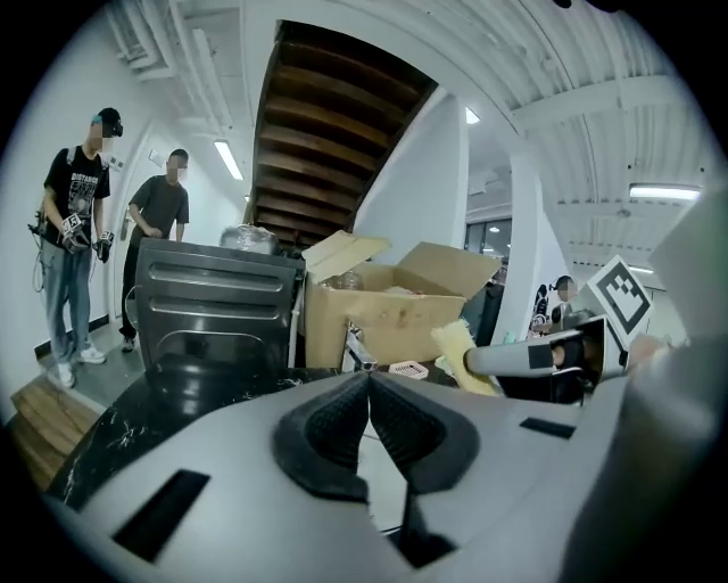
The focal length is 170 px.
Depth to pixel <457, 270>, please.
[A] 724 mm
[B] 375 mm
[A] 724 mm
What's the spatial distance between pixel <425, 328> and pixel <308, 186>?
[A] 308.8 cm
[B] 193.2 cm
[B] 193.2 cm
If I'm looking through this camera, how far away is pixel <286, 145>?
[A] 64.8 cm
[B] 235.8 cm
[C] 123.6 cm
[C] 123.6 cm
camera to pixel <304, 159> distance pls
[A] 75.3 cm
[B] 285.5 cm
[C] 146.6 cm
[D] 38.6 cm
[C] 146.6 cm
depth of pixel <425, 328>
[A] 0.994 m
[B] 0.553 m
[B] 0.553 m
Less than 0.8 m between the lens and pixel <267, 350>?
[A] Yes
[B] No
[A] Yes
